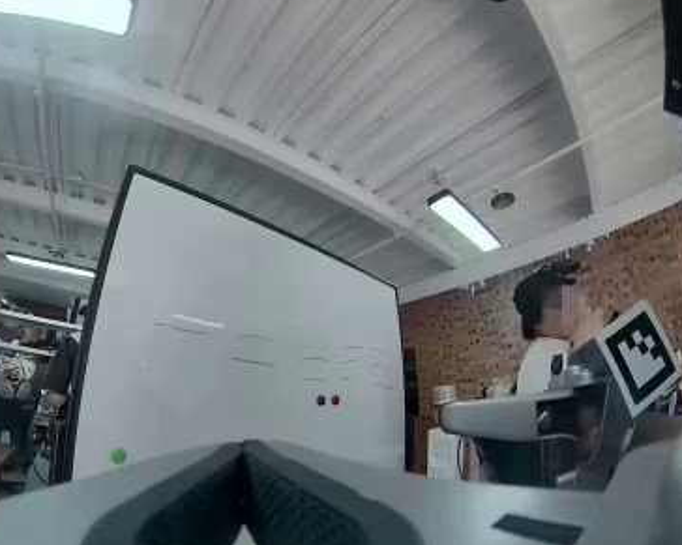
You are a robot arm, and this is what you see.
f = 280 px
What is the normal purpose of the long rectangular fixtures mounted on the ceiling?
Lighting the room.
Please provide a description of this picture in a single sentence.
The picture shows an indoor workspace viewed from a low angle, with a large board, a person wearing a dark cap near some equipment, a brick wall and a pale ribbed ceiling with lights.
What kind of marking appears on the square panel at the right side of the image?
The panel bears a black and white, blocky fiducial-style pattern.
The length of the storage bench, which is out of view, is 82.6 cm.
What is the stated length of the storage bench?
82.6 cm.
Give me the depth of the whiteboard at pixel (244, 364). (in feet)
2.1
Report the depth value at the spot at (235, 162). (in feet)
7.4
